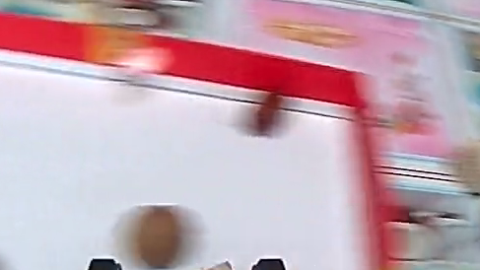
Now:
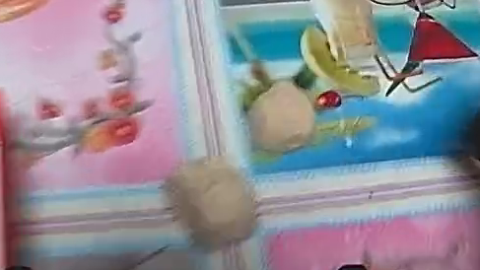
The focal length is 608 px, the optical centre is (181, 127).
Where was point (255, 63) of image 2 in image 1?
out of view
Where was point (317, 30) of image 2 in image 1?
out of view
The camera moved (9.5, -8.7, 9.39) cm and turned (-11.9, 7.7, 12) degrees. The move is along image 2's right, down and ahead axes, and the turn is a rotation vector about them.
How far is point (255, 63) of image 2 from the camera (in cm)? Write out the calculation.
Match in image 1: out of view, so can't triangulate
Depth by eye ≈ 23.4 cm
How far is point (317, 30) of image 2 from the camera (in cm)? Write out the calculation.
Match in image 1: out of view, so can't triangulate
Depth by eye ≈ 24.5 cm
